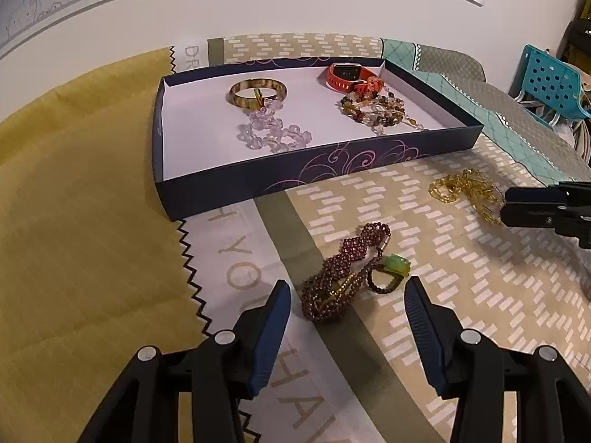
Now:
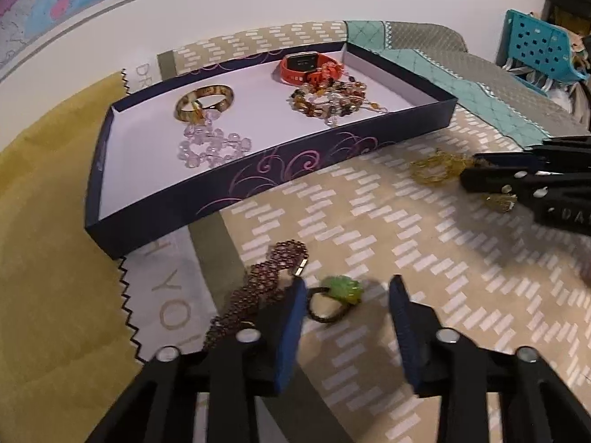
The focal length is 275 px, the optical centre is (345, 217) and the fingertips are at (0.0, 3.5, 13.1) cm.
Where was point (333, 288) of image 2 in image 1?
[389, 264]
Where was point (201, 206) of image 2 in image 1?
[272, 183]
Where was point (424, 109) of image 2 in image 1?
[454, 131]
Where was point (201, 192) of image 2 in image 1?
[277, 170]
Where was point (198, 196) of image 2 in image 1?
[270, 174]
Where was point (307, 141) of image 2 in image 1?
[368, 143]
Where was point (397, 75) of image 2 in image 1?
[430, 97]
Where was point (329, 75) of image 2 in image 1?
[373, 88]
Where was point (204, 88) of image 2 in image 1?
[257, 79]
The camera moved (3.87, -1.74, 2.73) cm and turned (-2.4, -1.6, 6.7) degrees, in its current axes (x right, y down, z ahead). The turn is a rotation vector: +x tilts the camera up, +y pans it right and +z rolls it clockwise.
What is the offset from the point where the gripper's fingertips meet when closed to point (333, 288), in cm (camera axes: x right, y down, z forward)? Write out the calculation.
In image 1: (389, 264)
Lens distortion: small
Without the rotation = (389, 264) rotated by (2.4, 1.6, -6.7) degrees = (401, 247)
Shift in x = 401 − 333 = 68 px
Pixels from centre = 401 − 345 = 56 px
Depth = (focal length × move right − pixels from centre × move ahead) ÷ shift = (275 × 3.87 − 56 × 2.73) ÷ 68 = (1064.25 − 152.88) ÷ 68 = 911.37 ÷ 68 = 13.4 cm
Right of the camera = (x − centre x) × depth ÷ focal length = (333 − 345) × 13.4 ÷ 275 = -0.6 cm
Down from the camera = (y − centre y) × depth ÷ focal length = (288 − 217) × 13.4 ÷ 275 = 3.5 cm
From the fingertips = (right, down, depth) − fingertips = (-0.6, 3.5, 13.4) − (0.0, 3.5, 13.1) = (-0.6, 0.0, 0.3) cm
If I closed now, would that point be between the fingertips? yes
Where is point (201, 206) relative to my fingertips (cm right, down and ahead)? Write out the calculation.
In image 1: (272, 183)
Lens distortion: too large to triangulate
Depth ≈ 14.4 cm
Right of the camera ≈ -8.4 cm
Down from the camera ≈ -0.6 cm
From the fingertips = (right, down, depth) − fingertips = (-8.4, -0.6, 14.4) − (0.0, 3.5, 13.1) = (-8.4, -4.1, 1.3) cm
If I closed now, would that point be between the fingertips? no
